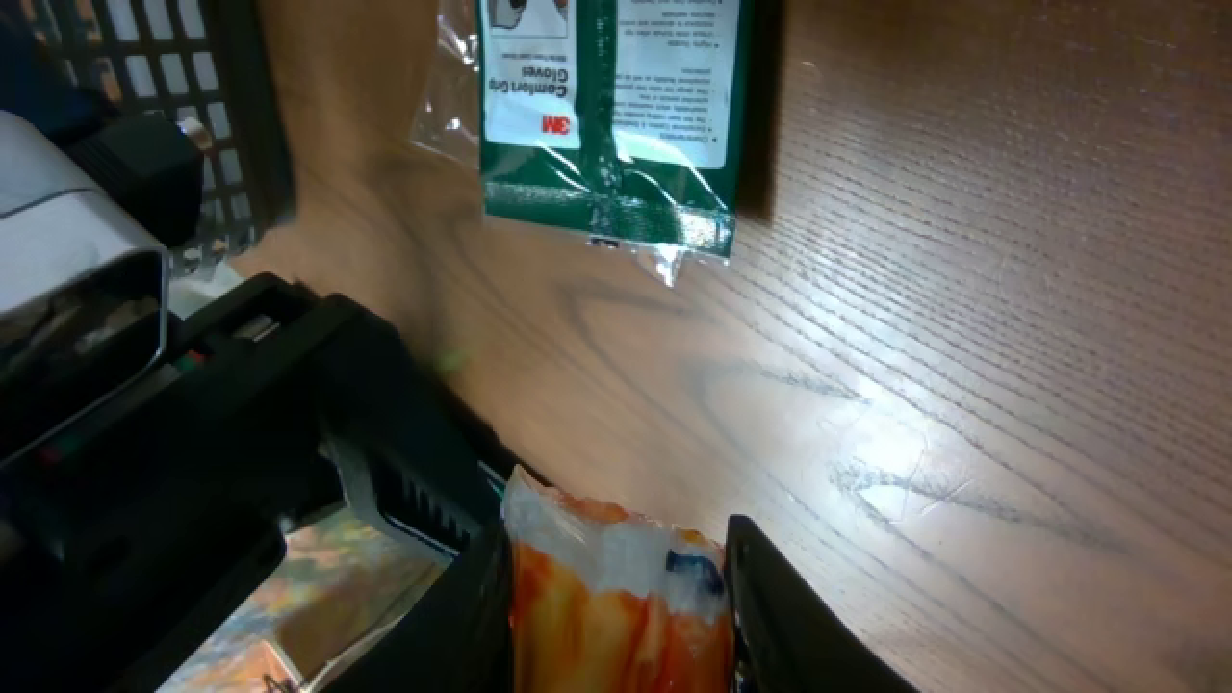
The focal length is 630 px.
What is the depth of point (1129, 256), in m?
0.207
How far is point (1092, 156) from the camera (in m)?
0.203
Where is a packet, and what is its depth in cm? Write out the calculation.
Position in the image: (622, 613)
Edges: (514, 580), (722, 580)
Span in the image = 722 - 514 = 208 px
Real span ≈ 2.8 cm
Depth = focal length * real span / span in the image = 630 * 2.8 / 208 = 8.5 cm
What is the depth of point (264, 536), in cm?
15.4
